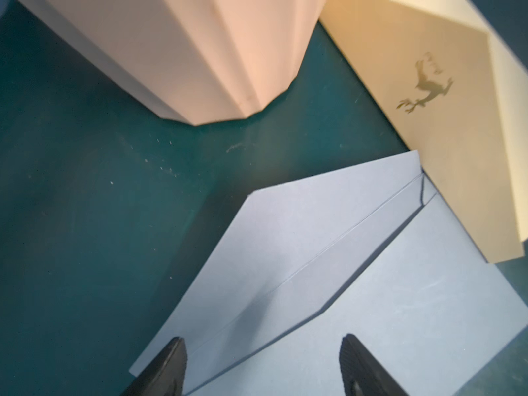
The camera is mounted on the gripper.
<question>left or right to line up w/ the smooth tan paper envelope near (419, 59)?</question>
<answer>I'd say right.</answer>
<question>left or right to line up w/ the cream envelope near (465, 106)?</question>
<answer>I'd say right.</answer>
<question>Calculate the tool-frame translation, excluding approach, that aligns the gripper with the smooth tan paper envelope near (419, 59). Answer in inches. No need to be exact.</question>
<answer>It's 4 in right and 4 in up in the gripper's frame.</answer>
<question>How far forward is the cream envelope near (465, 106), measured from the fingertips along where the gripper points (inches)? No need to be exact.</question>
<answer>About 3 in along the axis.</answer>
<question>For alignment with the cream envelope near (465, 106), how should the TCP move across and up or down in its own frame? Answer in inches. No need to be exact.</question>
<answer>To line the gripper up with the cream envelope near (465, 106) in its own frame, it should move 5 in right and 3 in up.</answer>
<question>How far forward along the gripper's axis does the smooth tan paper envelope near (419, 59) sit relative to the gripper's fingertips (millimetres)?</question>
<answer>About 99 mm along the axis.</answer>
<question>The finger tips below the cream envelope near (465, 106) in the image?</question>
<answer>Yes.</answer>
